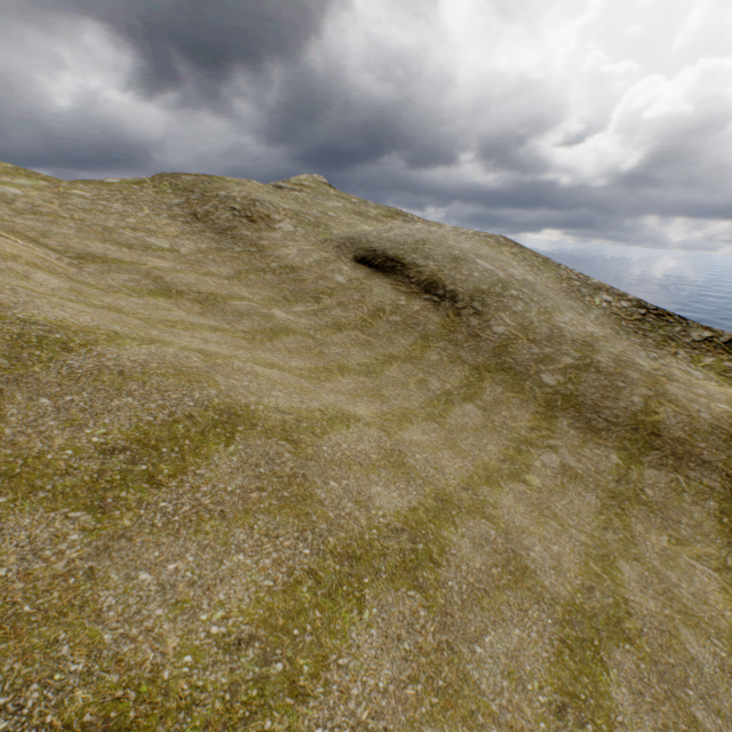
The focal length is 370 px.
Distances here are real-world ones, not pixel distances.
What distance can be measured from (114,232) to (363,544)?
19.9 m

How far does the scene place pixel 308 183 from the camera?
51.0 metres

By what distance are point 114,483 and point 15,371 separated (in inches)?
102

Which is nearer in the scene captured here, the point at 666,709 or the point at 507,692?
the point at 507,692

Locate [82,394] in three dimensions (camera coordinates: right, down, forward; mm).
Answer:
(-4423, 438, 5719)

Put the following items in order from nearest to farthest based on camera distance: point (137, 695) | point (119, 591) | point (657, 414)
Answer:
point (137, 695) < point (119, 591) < point (657, 414)

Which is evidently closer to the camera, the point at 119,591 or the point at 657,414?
the point at 119,591

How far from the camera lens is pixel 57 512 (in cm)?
429

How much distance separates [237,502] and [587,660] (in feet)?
21.0

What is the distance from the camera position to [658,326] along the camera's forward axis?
32688 mm

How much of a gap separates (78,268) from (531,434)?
56.4 ft

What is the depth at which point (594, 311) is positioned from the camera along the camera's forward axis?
31828mm

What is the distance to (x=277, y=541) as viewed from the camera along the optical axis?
5.15 metres

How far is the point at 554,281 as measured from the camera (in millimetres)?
34594

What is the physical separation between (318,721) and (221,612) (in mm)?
1459

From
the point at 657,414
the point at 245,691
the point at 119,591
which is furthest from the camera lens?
the point at 657,414

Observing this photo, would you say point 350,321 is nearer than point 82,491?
No

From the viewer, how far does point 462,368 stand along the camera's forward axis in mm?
16344

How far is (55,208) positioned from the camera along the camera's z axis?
18.4 m

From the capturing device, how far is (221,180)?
111ft

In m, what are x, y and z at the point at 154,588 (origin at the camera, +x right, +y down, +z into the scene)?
(-2.33, 2.45, 4.04)

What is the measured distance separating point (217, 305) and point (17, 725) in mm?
12970

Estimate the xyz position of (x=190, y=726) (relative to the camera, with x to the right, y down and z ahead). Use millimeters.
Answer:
(-1543, 3172, 3217)
